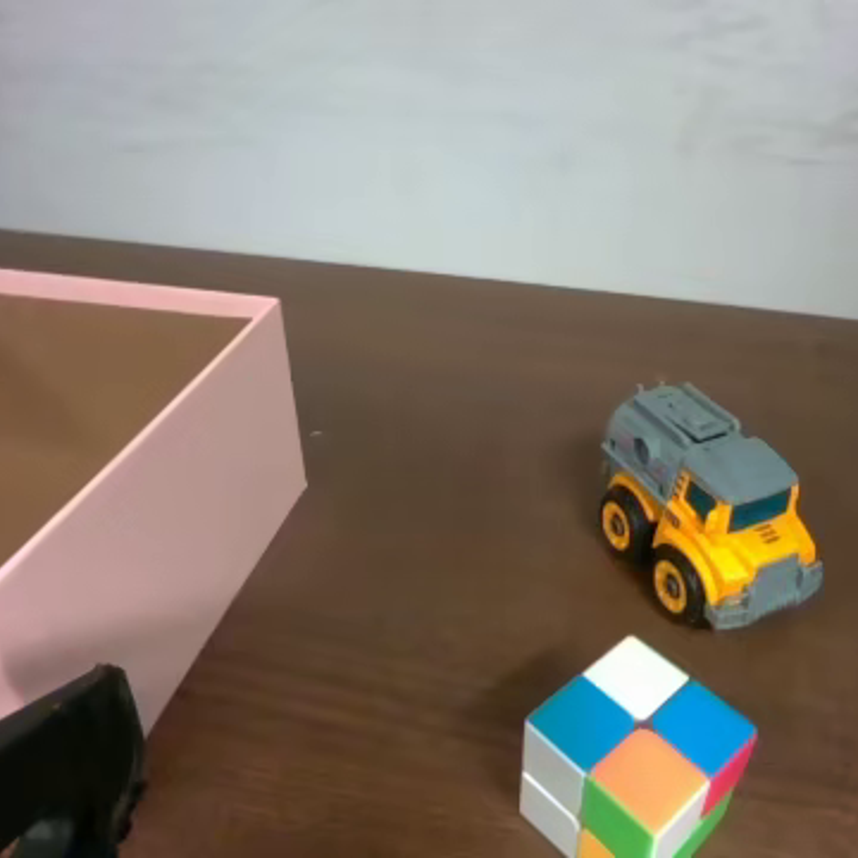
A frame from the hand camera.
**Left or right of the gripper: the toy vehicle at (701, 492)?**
Right

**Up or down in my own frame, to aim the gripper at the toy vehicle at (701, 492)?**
Down

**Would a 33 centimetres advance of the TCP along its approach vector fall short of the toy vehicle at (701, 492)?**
No

